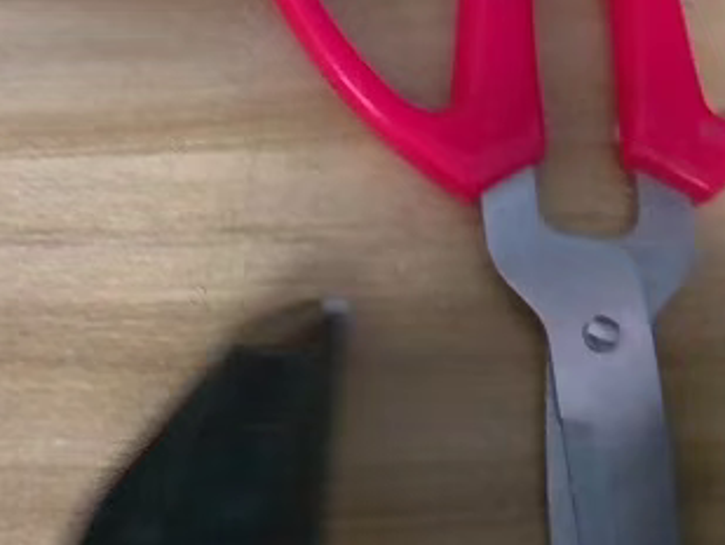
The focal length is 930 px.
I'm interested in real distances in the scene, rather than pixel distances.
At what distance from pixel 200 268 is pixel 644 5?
6.6 cm

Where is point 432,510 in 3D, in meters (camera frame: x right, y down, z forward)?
(0.008, 0.027, 0.106)

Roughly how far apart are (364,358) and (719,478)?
4.4cm

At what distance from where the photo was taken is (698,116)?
0.11m

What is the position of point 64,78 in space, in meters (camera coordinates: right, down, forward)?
(-0.036, -0.024, 0.118)

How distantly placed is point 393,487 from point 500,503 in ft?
0.04

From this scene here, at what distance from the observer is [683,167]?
112mm

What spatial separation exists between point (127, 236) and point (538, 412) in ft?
0.17

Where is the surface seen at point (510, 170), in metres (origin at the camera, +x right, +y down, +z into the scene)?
(0.018, -0.012, 0.112)

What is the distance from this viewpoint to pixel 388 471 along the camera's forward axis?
4.23 inches

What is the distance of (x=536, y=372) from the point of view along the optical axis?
0.11m

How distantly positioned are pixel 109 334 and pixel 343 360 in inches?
1.06

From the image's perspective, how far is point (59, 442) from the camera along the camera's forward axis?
4.23 inches

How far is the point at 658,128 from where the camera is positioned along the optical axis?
113mm

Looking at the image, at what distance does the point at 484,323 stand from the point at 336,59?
0.122 ft

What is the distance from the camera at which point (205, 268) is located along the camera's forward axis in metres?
0.11

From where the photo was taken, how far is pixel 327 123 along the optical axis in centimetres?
11.9

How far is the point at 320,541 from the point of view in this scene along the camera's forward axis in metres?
0.10
